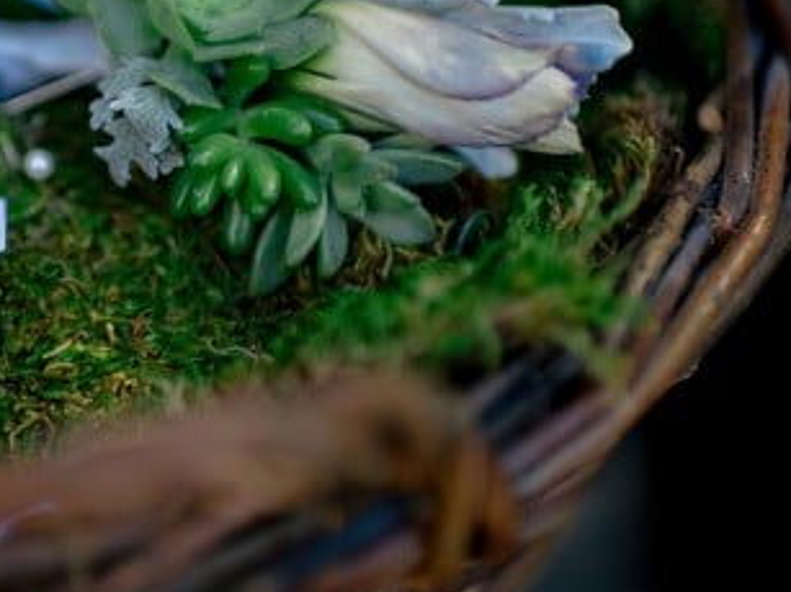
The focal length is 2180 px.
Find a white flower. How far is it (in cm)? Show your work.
Pixel: (454, 60)
Edge pixels: (313, 11), (586, 93)
Apparent size = √((586 − 313)² + (93 − 11)²) = 285 px
Physical size ≈ 4.1 cm
Distance = focal length × physical size ÷ apparent size = 2180 × 4.1 ÷ 285 = 31.4 cm
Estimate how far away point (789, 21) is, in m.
0.347
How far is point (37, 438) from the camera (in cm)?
31.7
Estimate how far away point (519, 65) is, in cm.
30.7
